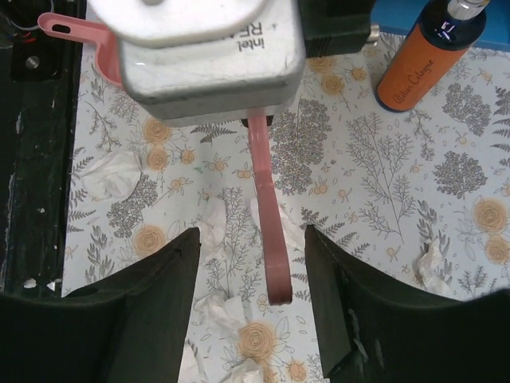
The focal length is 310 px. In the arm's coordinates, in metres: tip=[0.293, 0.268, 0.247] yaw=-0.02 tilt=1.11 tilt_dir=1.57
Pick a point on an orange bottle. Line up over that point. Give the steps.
Orange bottle: at (414, 56)
Going straight down, the gripper lands at: (261, 256)
Offset right in the picture ~ 0.153 m
Offset up in the picture ~ 0.189 m
Picture right, in the arm's axes = (cos(yaw), sin(yaw)) = (cos(-0.02), sin(-0.02)) = (1.000, -0.020)
Picture up, in the arm's axes = (-sin(yaw), cos(yaw)) = (0.020, 1.000)
Move = offset right * picture right + offset up * picture up = 0.153 * (1.000, -0.020) + 0.189 * (0.020, 1.000) = (0.157, 0.186) m
New position = tip + move = (0.293, 0.268) + (0.157, 0.186) = (0.450, 0.454) m
Distance to move = sqrt(0.157**2 + 0.186**2) = 0.243 m
Lined up before moving (within 0.02 m)? 0.243 >= 0.02, so no
